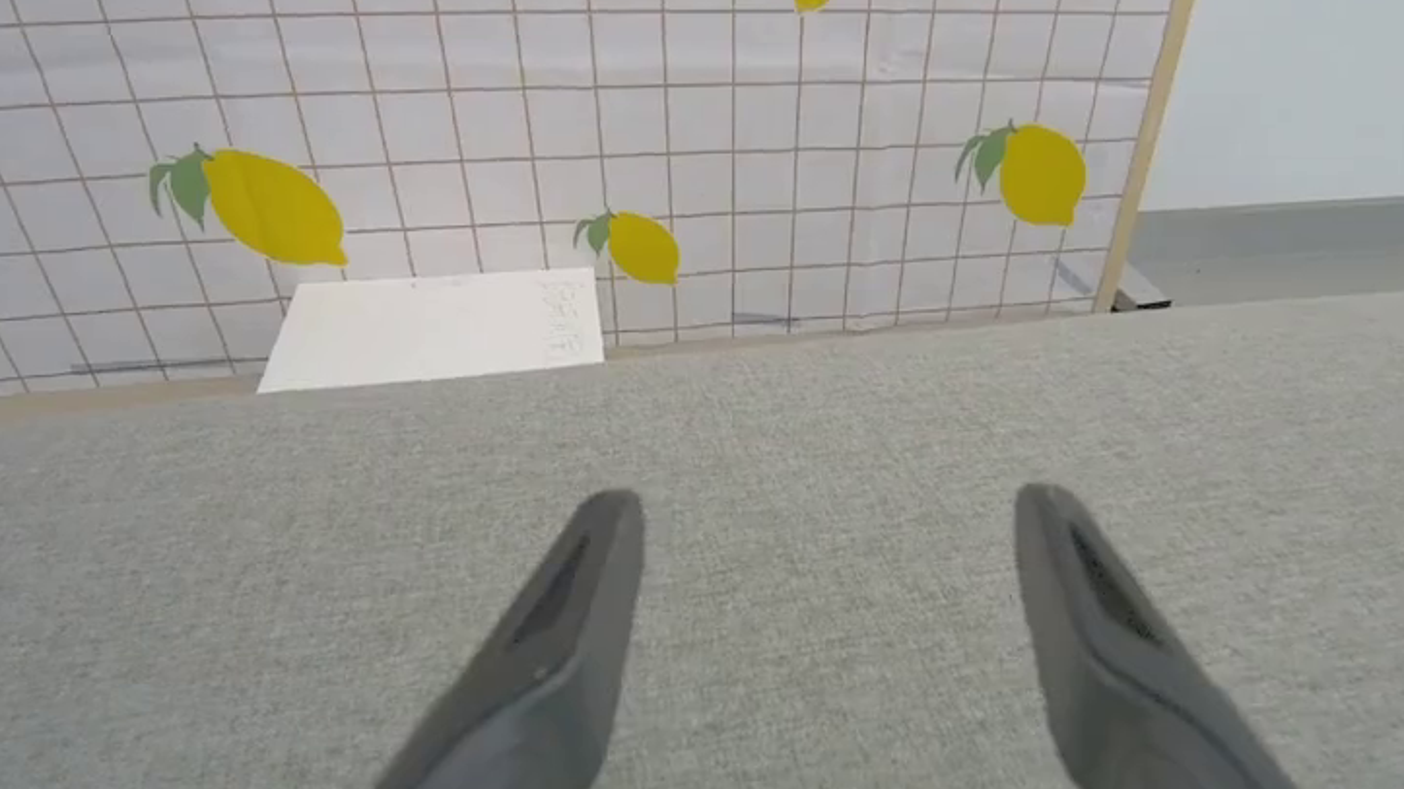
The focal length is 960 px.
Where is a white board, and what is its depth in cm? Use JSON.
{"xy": [488, 323], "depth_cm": 65.0}
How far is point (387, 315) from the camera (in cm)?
65.0
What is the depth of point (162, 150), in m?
0.60
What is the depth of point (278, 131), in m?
0.61
